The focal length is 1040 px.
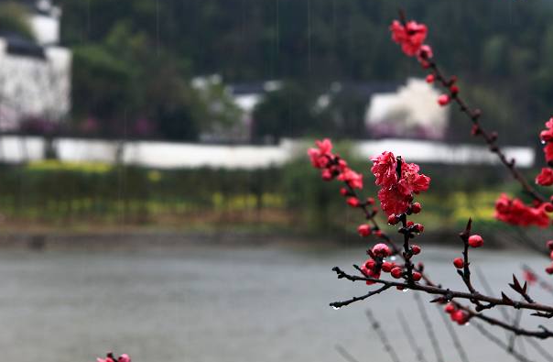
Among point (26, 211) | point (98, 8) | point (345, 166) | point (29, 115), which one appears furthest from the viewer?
point (98, 8)

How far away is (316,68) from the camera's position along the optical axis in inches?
1359

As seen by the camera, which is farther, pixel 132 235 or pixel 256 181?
pixel 256 181

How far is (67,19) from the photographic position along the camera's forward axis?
35.0m

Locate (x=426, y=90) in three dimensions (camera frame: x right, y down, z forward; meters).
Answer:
(4.50, -2.73, 31.36)

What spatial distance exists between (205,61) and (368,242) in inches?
664

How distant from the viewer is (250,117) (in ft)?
91.0

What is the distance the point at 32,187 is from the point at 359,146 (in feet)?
24.6

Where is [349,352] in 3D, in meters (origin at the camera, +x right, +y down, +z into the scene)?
(0.55, 1.28, 7.79)

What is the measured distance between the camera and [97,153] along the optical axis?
2485 cm

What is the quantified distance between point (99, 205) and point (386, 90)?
12.3 meters

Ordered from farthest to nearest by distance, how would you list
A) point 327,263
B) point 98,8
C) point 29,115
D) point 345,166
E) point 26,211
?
1. point 98,8
2. point 29,115
3. point 26,211
4. point 327,263
5. point 345,166

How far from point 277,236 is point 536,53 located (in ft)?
54.4

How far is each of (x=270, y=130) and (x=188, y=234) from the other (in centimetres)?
703

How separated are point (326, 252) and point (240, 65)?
15945mm

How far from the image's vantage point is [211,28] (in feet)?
119

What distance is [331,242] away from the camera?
2047cm

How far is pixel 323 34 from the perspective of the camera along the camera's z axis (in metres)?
35.8

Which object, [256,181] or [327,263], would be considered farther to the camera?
[256,181]

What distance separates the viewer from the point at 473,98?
29.5 meters

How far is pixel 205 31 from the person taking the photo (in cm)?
3608

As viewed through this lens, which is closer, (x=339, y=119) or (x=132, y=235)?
(x=132, y=235)

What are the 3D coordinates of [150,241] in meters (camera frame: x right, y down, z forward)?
(-2.42, 1.16, 19.91)
